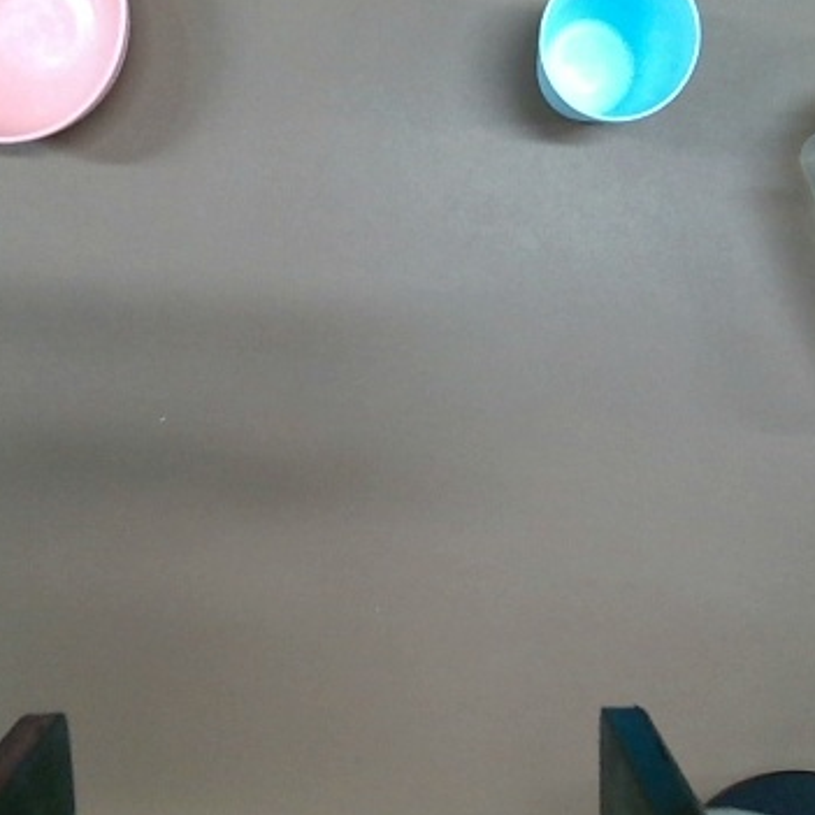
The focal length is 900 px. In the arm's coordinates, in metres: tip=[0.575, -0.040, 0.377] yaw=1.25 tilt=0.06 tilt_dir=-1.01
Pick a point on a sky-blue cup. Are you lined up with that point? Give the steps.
Sky-blue cup: at (621, 24)
Where the gripper would land: (398, 390)
Offset right in the image ~ 0.124 m
Offset up in the image ~ 0.204 m
Image right, in the arm's axes = (cos(yaw), sin(yaw)) = (cos(1.25), sin(1.25)) = (0.315, 0.949)
Image up, in the arm's axes = (-sin(yaw), cos(yaw)) = (-0.949, 0.315)
Move = offset right * image right + offset up * image up = 0.124 * (0.315, 0.949) + 0.204 * (-0.949, 0.315) = (-0.155, 0.182) m
New position = tip + move = (0.575, -0.040) + (-0.155, 0.182) = (0.420, 0.142) m
Length of the move = sqrt((-0.155)**2 + 0.182**2) = 0.239 m
Lined up (within 0.02 m)? 0.239 >= 0.02, so no
